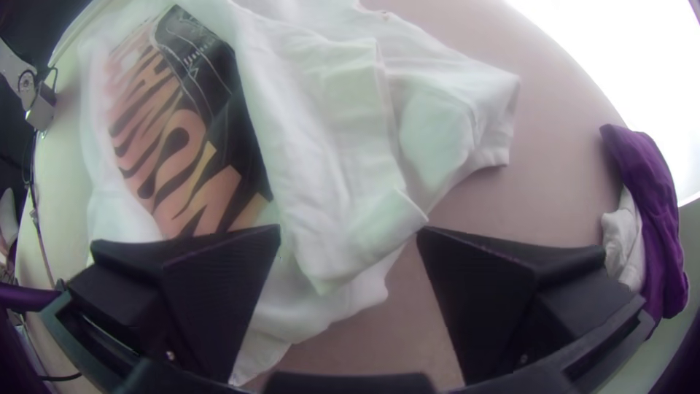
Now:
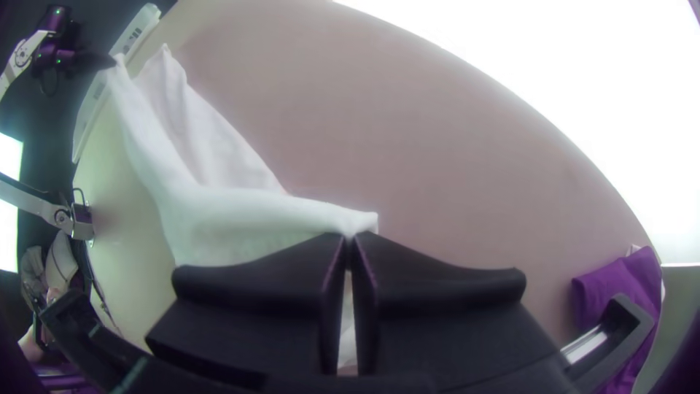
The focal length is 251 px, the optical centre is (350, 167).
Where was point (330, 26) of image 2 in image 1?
out of view
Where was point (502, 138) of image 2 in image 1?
[522, 28]
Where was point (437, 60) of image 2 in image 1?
out of view
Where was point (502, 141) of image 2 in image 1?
[522, 29]
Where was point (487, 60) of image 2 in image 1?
out of view
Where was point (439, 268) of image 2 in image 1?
on the gripper
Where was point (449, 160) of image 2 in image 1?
[493, 26]
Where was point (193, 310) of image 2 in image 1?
on the gripper
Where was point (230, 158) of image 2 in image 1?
out of view
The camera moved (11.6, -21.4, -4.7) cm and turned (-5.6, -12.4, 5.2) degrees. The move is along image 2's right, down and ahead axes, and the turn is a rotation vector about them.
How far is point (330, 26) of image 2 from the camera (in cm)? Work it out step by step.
Match in image 1: out of view, so can't triangulate
Estimated depth ≈ 29.7 cm
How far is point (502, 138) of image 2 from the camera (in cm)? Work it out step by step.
Match in image 1: (522, 28)
Lens distortion: too large to triangulate
Estimated depth ≈ 22.4 cm
